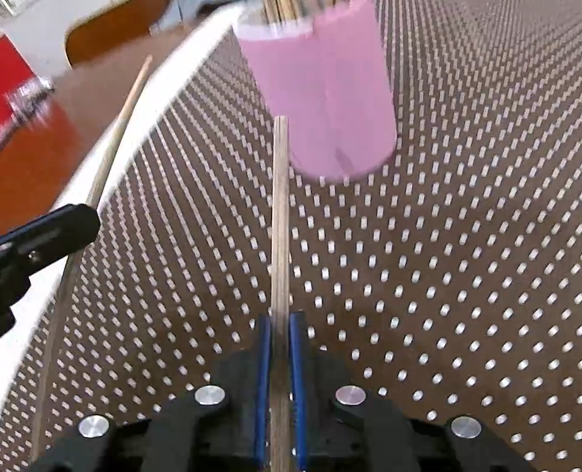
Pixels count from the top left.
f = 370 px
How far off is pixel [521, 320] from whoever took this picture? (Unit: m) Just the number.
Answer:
0.166
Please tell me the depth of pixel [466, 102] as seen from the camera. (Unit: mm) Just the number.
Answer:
268
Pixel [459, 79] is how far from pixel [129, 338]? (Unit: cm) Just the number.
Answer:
33.7
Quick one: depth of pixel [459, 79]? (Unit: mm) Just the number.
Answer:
286
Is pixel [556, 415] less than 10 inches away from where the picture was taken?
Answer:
Yes.
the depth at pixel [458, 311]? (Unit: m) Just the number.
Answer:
0.182
